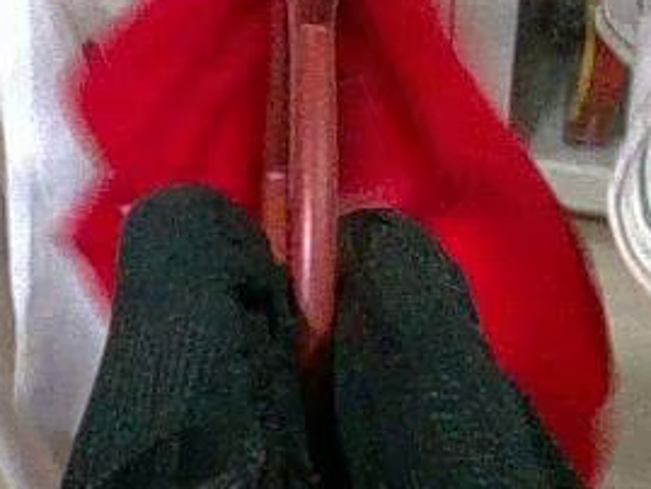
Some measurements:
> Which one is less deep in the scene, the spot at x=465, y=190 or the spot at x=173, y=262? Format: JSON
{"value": "spot at x=173, y=262"}
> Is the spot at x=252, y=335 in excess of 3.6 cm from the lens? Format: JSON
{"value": true}
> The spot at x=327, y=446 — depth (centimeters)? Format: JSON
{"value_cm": 7.4}
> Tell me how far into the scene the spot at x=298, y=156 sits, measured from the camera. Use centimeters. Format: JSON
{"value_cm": 9.0}
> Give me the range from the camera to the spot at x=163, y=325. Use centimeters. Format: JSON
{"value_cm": 7.0}
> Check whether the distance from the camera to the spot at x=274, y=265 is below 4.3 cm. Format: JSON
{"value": false}
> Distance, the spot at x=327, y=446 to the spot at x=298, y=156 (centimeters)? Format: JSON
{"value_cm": 2.8}
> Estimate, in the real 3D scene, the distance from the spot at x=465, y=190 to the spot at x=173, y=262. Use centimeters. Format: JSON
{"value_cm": 7.2}
